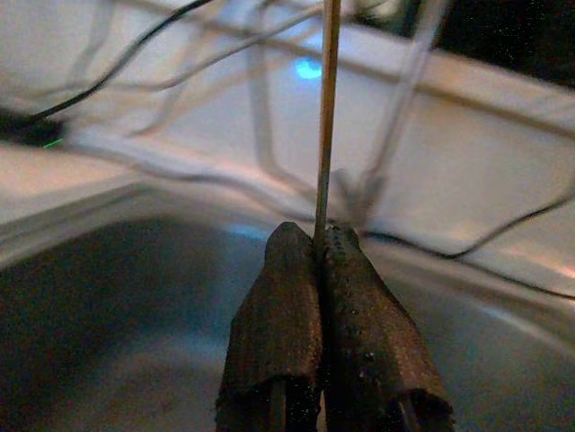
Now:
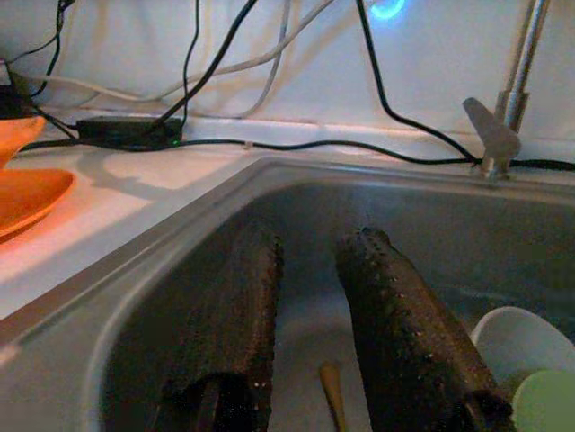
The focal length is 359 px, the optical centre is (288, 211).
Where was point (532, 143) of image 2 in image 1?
[381, 219]
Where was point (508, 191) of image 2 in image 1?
hidden
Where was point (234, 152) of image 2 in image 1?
[113, 168]
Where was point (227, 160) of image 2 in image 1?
[102, 175]
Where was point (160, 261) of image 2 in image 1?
out of view
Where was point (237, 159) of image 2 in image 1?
[113, 176]
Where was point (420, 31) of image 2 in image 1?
[309, 101]
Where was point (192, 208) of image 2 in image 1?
[33, 224]
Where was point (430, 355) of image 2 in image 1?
on the gripper
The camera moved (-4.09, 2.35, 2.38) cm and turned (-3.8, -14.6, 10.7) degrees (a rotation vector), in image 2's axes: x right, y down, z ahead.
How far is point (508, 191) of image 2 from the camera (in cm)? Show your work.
In image 1: hidden, so can't triangulate
Depth by eye: about 37.4 cm
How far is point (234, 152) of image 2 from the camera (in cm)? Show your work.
In image 1: (113, 168)
Lens distortion: small
With the camera's turn undone = (113, 168) rotated by (3.8, 14.6, -10.7) degrees = (208, 171)
Disparity in x = 208 - 234 = -26 px
Pixels from centre = 208 - 288 = -80 px
Depth = (focal length * move right - pixels from centre * move ahead) / disparity = (359 * (-4.09) - (-80) * 2.38) / (-26) = (-1468.31 - (-190.4)) / (-26) = -1277.91 / (-26) = 49.2 cm
